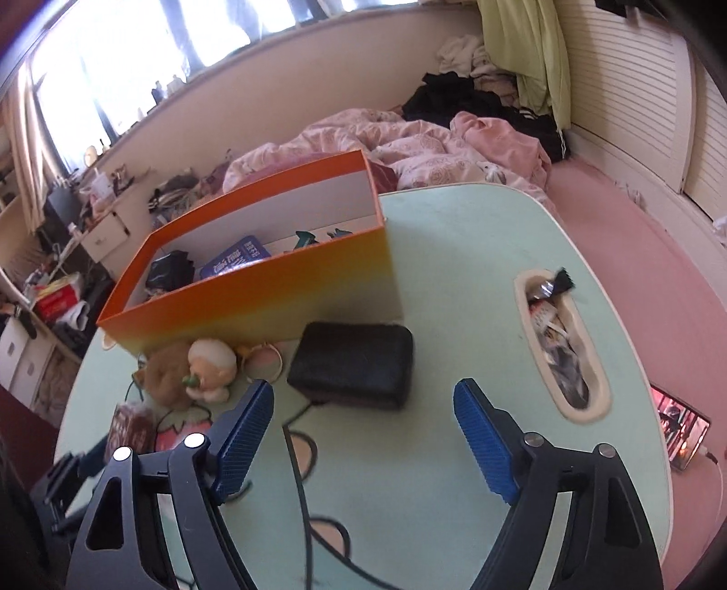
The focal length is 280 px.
Going straight from the black rectangular case at (352, 363) to the surface at (273, 245) covers 16.6 cm.
The distance from the camera to the black rectangular case at (352, 363) is 15.3 cm.
Of the surface at (273, 245) and the surface at (552, 126), the one sitting further away is the surface at (552, 126).
In the comparison between the surface at (258, 268) and the surface at (249, 362), the closer to the camera is the surface at (258, 268).
The surface at (309, 382) appears at a camera distance of 15.3 cm.
